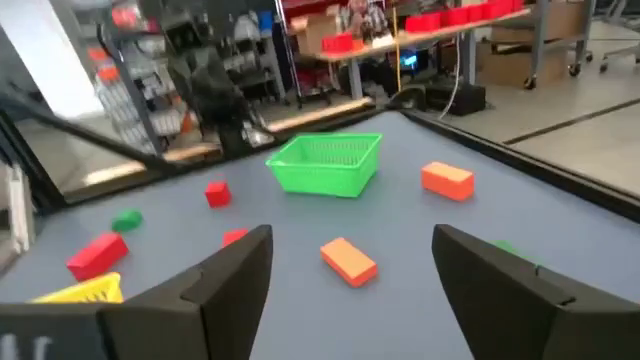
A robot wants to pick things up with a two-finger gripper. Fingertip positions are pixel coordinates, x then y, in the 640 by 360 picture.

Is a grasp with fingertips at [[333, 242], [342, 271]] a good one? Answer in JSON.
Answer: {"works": false, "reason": "finger_hits_object"}

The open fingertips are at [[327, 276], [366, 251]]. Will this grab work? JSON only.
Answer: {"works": true}

